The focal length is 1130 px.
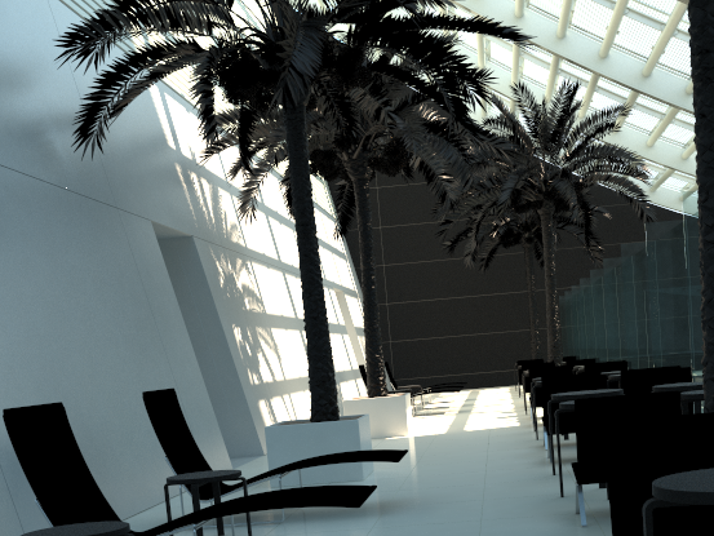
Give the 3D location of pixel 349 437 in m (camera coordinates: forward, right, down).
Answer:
(11.70, -0.09, 1.75)

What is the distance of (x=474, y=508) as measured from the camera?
883 cm

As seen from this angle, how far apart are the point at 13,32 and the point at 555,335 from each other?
15617 millimetres

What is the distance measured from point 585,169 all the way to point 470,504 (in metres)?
16.5

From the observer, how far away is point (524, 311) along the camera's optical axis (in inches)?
1438

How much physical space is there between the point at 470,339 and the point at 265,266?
16301 millimetres

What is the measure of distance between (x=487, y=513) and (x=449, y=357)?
92.9ft

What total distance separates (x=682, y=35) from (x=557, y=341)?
7.10m

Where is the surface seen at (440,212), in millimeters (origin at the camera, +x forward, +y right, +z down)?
(25156, 1837, -1171)

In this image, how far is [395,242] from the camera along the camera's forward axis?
3719cm

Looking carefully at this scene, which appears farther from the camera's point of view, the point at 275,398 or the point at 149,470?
the point at 275,398

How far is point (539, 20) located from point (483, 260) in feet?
40.1

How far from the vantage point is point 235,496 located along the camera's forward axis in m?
11.2

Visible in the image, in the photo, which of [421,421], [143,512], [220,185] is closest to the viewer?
[143,512]

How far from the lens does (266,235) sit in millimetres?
22736

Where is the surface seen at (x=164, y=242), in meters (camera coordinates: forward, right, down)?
(16.63, -2.74, -0.33)

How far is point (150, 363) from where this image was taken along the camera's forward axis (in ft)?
41.1

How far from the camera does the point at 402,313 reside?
3700 centimetres

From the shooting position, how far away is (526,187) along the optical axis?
2761 centimetres

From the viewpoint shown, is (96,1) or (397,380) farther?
(397,380)

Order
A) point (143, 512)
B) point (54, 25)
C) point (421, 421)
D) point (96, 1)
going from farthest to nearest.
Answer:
1. point (421, 421)
2. point (96, 1)
3. point (54, 25)
4. point (143, 512)

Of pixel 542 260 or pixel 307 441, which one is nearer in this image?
pixel 307 441

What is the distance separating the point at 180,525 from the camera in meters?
6.43
